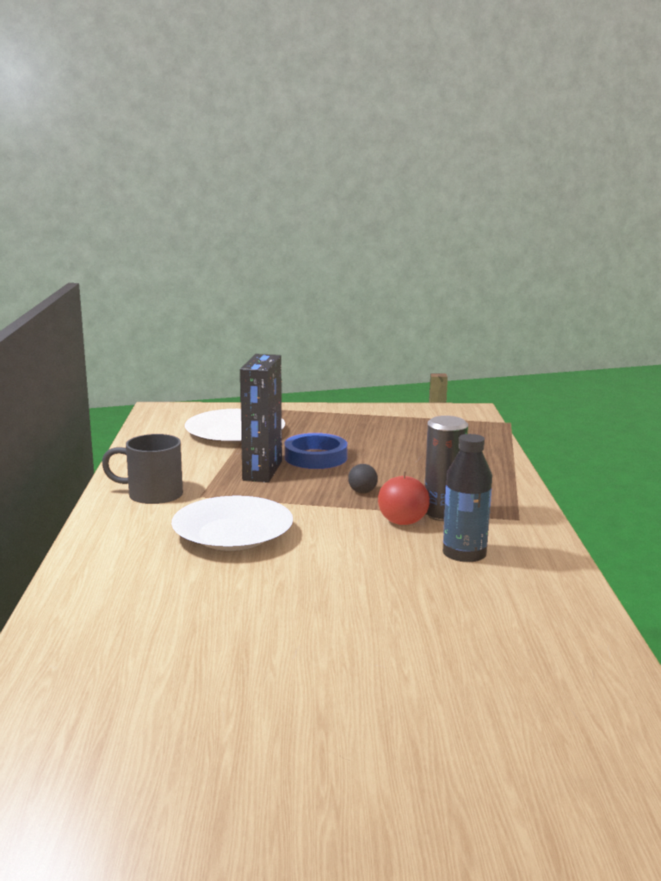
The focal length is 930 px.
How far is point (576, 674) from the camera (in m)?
0.901
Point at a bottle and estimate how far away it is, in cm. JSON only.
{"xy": [467, 502], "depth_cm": 110.0}
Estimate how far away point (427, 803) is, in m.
0.730
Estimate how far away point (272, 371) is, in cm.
133.1
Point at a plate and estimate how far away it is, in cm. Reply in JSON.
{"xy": [232, 521], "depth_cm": 122.0}
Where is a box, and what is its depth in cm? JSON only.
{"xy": [261, 417], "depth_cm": 132.7}
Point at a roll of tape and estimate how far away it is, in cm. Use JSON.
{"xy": [315, 458], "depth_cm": 140.9}
